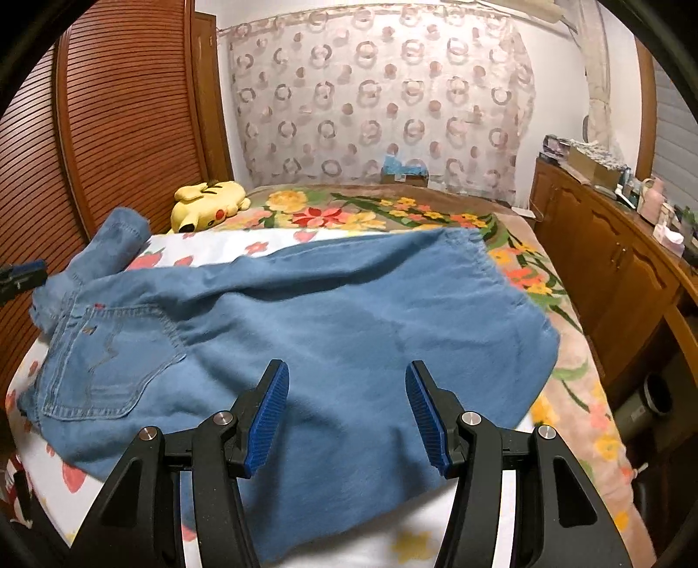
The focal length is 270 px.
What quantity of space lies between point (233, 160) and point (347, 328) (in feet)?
7.59

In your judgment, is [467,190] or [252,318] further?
[467,190]

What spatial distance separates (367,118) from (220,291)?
193.0cm

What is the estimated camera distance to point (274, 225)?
0.97 m

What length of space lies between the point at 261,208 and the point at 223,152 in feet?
3.78

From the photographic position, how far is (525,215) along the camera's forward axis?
5.046 feet

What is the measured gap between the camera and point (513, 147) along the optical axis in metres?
1.43

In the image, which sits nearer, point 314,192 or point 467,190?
point 314,192

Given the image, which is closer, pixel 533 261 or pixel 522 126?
pixel 533 261

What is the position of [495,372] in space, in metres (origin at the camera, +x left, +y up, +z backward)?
(-0.089, -0.042, -0.137)

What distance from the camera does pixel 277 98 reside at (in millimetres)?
1585

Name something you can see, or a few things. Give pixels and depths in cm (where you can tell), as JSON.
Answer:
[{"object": "yellow plush toy", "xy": [209, 205], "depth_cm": 93.2}, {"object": "cluttered wooden cabinet", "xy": [610, 258]}, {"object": "brown floral blanket", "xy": [349, 209], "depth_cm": 104.4}, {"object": "bed", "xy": [567, 384]}, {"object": "slatted wooden door", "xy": [122, 122]}]

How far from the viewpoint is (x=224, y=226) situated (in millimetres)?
976

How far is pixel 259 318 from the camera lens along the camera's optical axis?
0.560 feet

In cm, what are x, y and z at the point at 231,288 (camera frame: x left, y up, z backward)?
(8.5, 1.0, -19.1)

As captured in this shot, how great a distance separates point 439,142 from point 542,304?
1538 millimetres

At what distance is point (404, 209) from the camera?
1.04m

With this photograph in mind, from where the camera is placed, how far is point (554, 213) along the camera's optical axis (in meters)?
1.29
